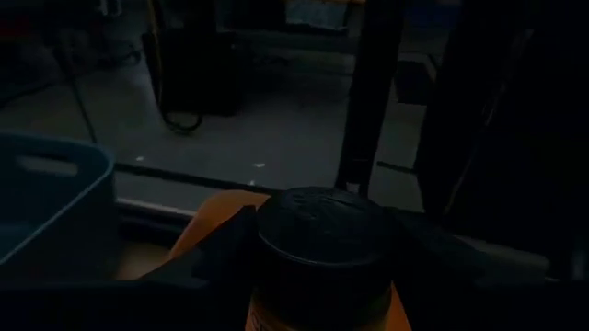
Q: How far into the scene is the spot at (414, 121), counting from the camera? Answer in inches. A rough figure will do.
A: approximately 98 in
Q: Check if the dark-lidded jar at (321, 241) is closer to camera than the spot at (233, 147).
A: yes
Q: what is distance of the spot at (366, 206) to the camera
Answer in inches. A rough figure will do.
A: approximately 4 in
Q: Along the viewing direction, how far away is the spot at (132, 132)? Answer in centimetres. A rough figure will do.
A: approximately 204 cm
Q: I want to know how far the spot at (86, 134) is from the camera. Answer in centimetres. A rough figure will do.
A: approximately 197 cm
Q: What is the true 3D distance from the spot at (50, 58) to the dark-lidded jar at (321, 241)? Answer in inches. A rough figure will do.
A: approximately 157 in
